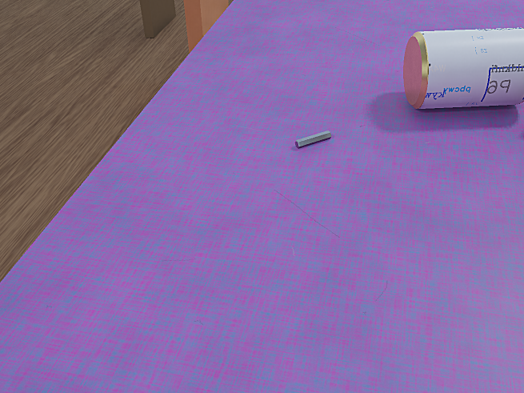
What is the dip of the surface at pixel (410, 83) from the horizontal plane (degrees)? 90 degrees.
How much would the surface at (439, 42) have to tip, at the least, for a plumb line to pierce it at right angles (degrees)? 23 degrees.
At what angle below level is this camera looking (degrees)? 37 degrees.
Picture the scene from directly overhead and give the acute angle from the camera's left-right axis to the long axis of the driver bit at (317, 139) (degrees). 28 degrees.
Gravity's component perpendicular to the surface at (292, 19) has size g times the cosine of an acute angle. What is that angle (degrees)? 0 degrees.
